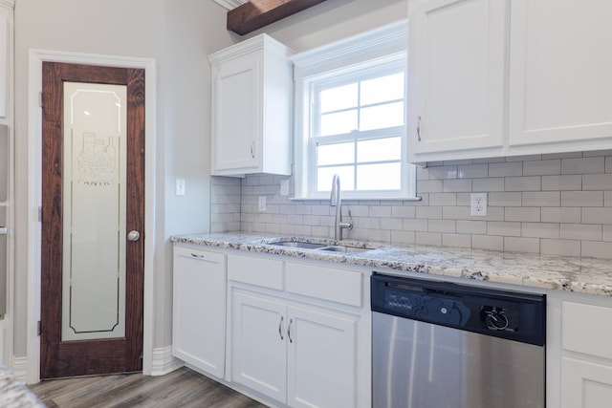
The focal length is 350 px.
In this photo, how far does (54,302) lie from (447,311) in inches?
96.6

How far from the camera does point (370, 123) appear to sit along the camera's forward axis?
2471 mm

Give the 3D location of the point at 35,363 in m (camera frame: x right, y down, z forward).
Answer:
(-1.77, 1.05, 2.33)

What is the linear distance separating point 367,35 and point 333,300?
5.43 ft

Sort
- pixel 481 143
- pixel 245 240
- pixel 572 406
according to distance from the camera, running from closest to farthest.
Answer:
pixel 572 406, pixel 481 143, pixel 245 240

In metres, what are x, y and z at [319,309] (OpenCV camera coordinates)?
(0.07, 0.52, 1.75)

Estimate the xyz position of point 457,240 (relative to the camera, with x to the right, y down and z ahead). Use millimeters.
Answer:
(860, 206, 2014)

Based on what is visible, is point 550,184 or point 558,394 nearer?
point 558,394

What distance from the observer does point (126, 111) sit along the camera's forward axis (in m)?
2.47

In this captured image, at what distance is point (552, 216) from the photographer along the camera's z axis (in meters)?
1.75

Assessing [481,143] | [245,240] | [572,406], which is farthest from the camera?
[245,240]

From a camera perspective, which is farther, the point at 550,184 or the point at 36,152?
the point at 36,152

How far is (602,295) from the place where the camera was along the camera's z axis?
1102 millimetres

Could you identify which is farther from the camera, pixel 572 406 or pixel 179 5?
pixel 179 5

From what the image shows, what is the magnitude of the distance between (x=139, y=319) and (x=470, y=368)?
2.14 meters

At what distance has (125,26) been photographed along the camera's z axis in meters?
2.47

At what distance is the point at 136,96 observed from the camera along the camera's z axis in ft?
8.12

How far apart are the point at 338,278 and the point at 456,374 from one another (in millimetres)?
603

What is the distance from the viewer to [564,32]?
4.81ft

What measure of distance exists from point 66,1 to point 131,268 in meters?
1.84

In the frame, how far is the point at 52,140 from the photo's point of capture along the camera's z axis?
2.35 meters

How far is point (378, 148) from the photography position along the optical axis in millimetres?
2434

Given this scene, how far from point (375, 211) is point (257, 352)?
3.69 feet
